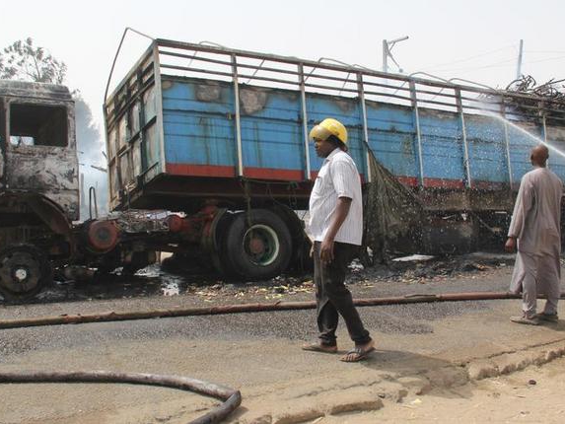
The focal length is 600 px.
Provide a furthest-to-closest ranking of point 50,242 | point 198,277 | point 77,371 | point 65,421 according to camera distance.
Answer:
point 198,277 > point 50,242 > point 77,371 > point 65,421

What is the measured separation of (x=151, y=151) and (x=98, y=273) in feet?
6.70

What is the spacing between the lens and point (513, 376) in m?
3.90

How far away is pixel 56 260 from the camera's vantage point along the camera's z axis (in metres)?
7.56

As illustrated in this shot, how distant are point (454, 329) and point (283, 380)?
208 cm

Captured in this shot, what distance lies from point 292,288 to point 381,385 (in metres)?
4.22

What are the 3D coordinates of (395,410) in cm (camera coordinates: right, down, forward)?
(61, 107, 319)

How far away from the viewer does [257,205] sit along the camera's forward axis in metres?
8.76

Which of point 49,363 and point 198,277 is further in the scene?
point 198,277

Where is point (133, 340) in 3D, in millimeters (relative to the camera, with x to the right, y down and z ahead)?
(-1111, 961, 4483)

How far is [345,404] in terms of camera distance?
3154 millimetres

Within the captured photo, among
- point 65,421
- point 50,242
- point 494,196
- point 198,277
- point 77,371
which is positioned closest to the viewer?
point 65,421

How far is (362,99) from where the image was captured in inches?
367

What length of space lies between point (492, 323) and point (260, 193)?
13.6 ft

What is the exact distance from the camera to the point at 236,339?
15.0 ft

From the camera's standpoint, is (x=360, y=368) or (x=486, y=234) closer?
(x=360, y=368)

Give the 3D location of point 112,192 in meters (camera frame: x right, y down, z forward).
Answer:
(-2.72, -0.31, 9.64)

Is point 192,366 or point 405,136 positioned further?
point 405,136

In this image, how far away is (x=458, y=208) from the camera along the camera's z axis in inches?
405

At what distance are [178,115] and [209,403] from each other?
17.6 ft

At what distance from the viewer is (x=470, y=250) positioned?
35.0 ft

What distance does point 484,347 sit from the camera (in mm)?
4411

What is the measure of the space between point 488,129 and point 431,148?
60.4 inches
